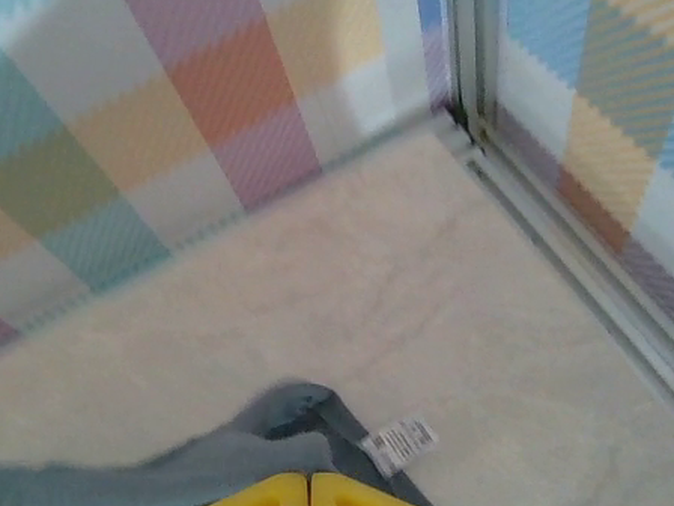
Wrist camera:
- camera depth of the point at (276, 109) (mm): 526
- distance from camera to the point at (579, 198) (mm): 545
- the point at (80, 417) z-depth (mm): 495
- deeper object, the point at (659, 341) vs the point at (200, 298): point at (200, 298)
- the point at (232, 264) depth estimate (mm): 549
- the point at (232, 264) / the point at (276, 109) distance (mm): 146
